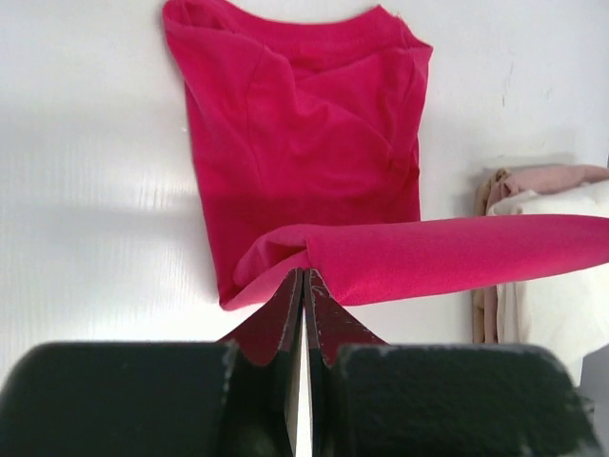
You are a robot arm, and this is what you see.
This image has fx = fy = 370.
- point (482,398) depth (centimetres): 3.0
- camera-to-point (25,260) distance (centimetres): 24.1
- point (99,32) observed depth (centimetres): 25.1
